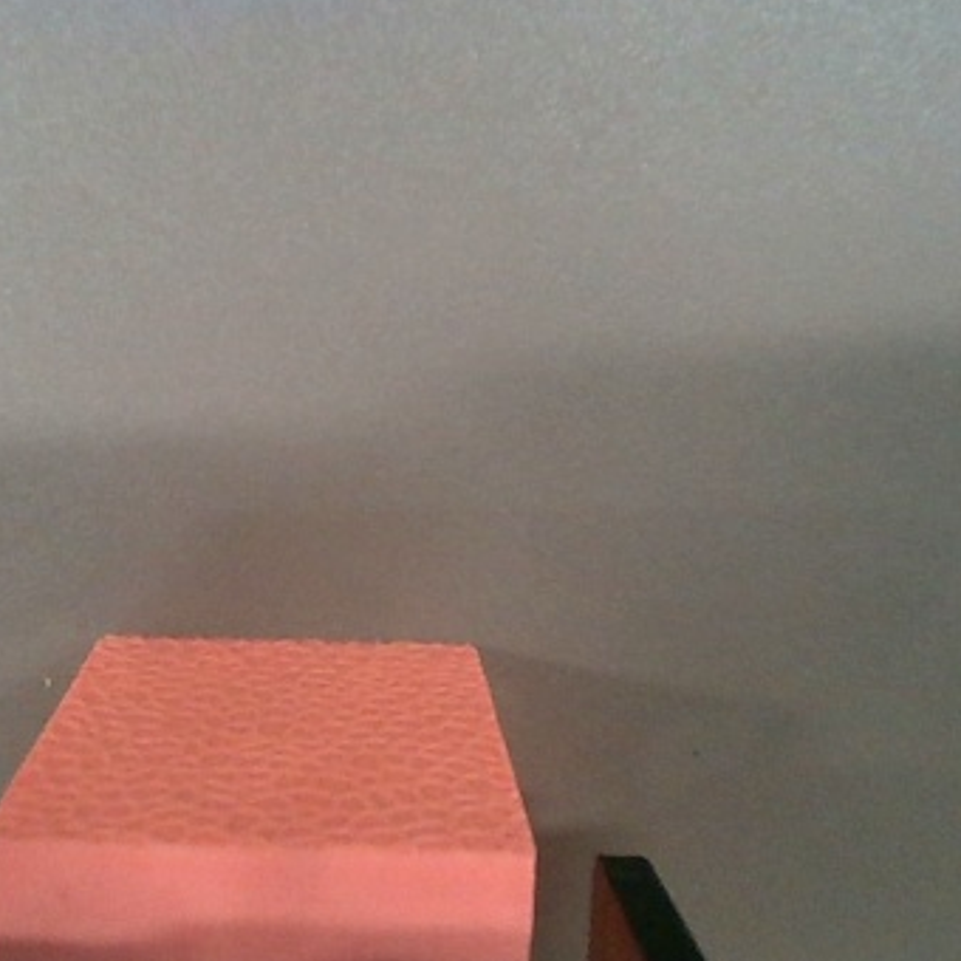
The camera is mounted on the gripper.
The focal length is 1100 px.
Tool tip up/down in camera frame to the orange block	Up
